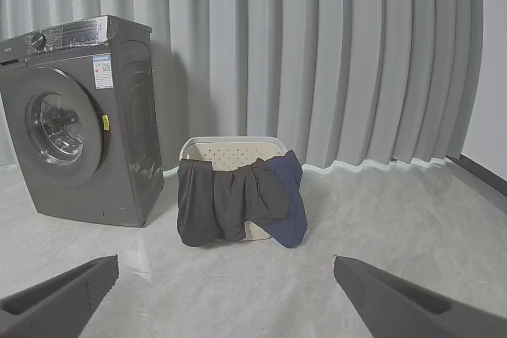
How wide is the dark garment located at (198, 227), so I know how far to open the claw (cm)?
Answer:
12.3 centimetres
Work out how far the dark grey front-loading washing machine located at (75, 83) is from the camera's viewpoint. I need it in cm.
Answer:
68.4 centimetres
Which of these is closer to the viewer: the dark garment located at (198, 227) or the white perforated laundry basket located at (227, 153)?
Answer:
the dark garment
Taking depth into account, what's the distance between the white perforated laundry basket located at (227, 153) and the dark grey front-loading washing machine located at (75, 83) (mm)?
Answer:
644 millimetres
